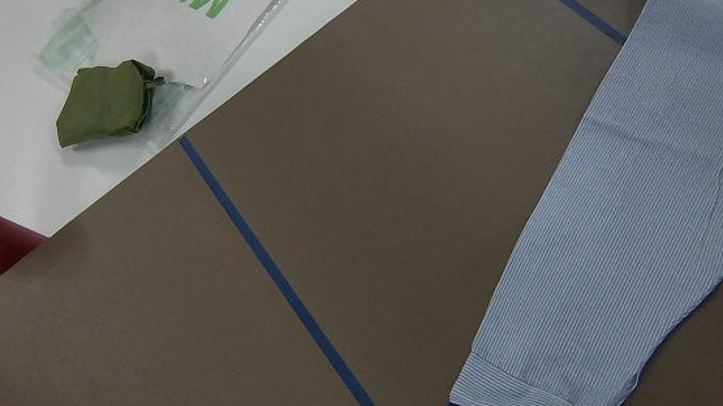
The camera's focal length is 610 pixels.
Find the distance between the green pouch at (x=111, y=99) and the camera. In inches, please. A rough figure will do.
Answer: 31in
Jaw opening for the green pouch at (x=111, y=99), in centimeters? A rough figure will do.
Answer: 12cm
